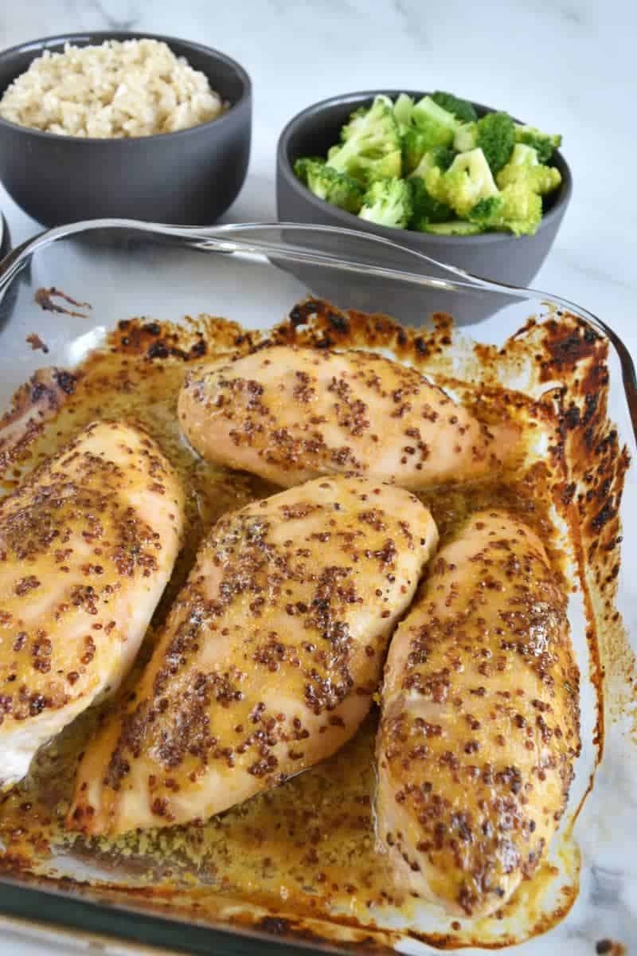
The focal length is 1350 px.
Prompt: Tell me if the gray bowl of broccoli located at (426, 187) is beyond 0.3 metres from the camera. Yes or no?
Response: yes

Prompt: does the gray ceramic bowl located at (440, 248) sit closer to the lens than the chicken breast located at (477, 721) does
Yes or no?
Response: no

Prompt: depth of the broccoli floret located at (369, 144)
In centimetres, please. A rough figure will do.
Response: 64 centimetres

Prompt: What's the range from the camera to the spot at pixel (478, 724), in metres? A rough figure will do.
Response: 0.44 metres

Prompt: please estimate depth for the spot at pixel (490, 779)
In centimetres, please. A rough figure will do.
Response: 43 centimetres

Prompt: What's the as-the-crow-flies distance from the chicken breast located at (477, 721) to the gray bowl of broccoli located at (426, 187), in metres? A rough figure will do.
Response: 0.27 metres

